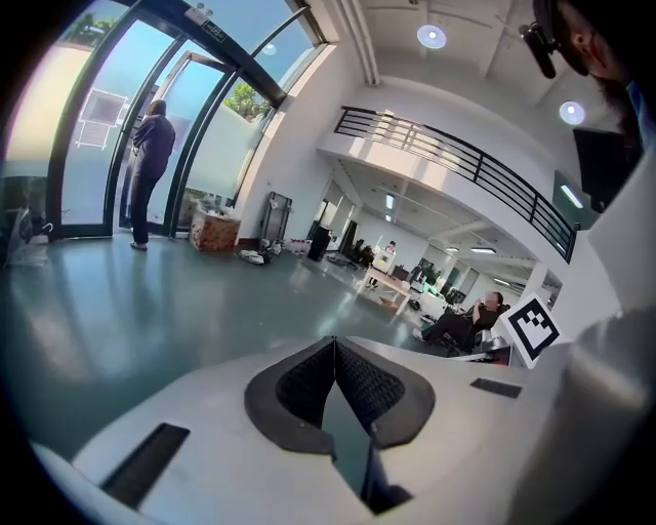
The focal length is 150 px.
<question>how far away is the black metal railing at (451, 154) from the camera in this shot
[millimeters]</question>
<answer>2137 mm</answer>
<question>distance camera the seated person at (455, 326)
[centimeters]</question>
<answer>176.3 cm</answer>
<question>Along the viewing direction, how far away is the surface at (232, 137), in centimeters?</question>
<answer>169.3 cm</answer>
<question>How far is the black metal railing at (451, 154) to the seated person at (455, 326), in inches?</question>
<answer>120.2 in</answer>
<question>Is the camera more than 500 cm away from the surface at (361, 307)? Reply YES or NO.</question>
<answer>NO</answer>
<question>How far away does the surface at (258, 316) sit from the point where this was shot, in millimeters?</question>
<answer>1278 mm</answer>
